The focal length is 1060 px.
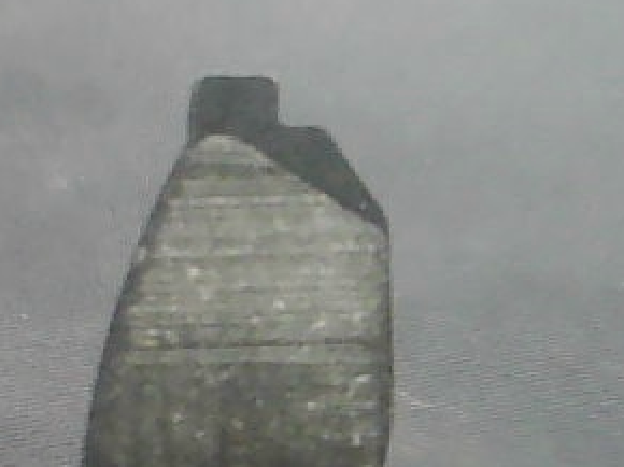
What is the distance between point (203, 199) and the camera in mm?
127

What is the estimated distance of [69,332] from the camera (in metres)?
0.437

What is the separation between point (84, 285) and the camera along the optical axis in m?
0.455

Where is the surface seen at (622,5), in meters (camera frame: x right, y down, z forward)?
(0.192, -0.141, 0.690)

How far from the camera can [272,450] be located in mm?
118

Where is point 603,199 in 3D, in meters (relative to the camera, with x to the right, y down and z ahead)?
(0.151, -0.017, 0.571)

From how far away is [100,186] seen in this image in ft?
1.614

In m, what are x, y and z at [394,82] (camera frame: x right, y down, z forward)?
(0.045, -0.082, 0.590)

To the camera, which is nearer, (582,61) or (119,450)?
(119,450)

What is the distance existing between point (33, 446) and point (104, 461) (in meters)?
0.302

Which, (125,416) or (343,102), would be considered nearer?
(125,416)

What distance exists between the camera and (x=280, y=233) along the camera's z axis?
126 mm

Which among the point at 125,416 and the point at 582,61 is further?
the point at 582,61

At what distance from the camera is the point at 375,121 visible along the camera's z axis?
567mm

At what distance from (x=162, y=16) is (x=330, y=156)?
1.518 feet

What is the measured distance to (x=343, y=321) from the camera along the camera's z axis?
121mm

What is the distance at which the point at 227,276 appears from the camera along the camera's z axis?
0.399ft

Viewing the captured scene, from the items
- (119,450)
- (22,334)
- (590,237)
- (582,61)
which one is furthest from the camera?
(582,61)

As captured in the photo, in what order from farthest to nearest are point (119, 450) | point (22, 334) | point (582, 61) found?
point (582, 61), point (22, 334), point (119, 450)

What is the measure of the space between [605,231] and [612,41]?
0.523ft

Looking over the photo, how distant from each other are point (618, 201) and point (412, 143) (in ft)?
0.368

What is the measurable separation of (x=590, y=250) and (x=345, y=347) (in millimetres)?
444
